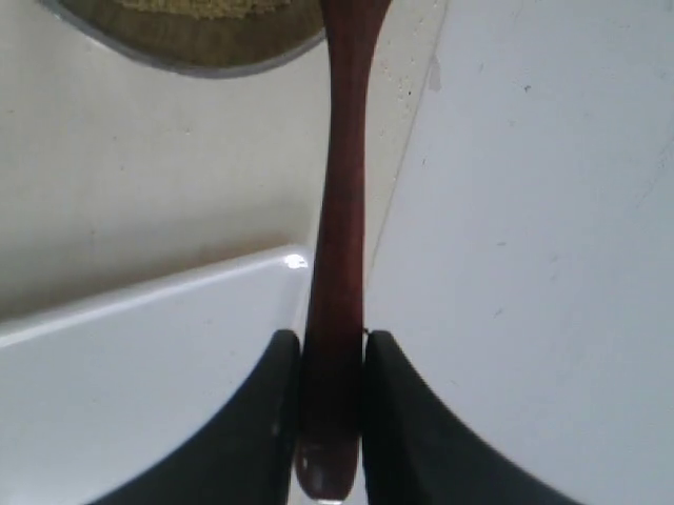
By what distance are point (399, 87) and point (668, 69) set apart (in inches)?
5.67

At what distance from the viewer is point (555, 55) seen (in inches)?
11.42

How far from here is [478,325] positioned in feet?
1.23

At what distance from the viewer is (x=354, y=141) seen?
11.4 centimetres

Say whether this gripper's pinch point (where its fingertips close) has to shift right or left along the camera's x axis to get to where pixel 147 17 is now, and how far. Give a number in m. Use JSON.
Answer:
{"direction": "left", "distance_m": 0.050}

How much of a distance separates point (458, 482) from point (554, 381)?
0.32 m

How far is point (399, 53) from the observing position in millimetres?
314

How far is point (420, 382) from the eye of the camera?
9.3 cm

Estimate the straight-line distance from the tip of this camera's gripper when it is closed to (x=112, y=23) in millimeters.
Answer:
97

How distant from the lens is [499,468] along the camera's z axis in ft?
0.22

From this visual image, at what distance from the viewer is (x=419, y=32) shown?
318mm

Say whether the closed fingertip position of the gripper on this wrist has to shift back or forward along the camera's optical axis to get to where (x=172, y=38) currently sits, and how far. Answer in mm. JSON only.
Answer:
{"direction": "forward", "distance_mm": 20}

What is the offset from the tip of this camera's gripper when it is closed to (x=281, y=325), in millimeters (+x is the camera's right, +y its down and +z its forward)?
(-36, 34, 241)

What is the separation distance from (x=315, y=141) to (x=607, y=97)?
0.16 metres

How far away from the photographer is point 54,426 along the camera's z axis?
0.25 metres

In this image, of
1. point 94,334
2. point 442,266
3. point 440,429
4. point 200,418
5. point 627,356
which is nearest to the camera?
point 440,429

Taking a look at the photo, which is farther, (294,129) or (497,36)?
(497,36)

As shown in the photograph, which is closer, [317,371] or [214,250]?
[317,371]

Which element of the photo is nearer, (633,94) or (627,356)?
(633,94)

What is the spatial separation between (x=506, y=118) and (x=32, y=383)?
0.945 ft

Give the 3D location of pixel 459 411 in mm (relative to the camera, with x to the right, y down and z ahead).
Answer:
(97, 142, 407)

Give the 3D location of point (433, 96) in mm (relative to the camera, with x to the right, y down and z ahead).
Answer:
(67, -91, 352)

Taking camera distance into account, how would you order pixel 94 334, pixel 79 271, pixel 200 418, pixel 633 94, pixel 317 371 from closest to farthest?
pixel 317 371 → pixel 79 271 → pixel 94 334 → pixel 633 94 → pixel 200 418

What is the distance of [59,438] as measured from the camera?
25.7cm

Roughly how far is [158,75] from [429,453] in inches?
7.04

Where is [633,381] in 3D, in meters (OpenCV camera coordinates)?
(0.175, 0.089, 0.307)

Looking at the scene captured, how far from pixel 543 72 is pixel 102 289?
259 millimetres
